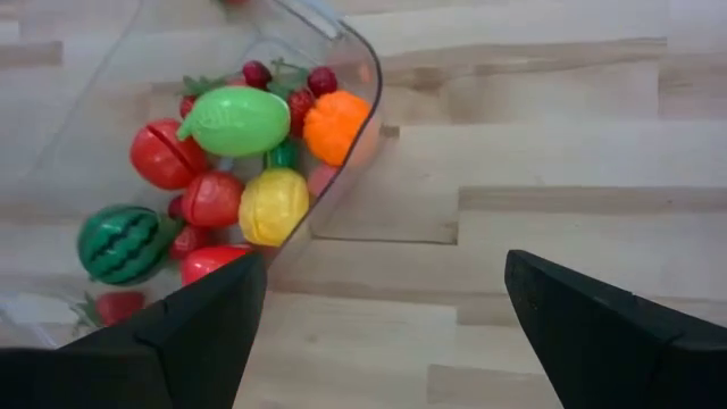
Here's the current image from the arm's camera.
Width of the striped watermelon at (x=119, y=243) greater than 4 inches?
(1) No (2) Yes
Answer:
1
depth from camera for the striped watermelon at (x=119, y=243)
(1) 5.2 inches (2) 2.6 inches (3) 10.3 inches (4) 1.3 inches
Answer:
3
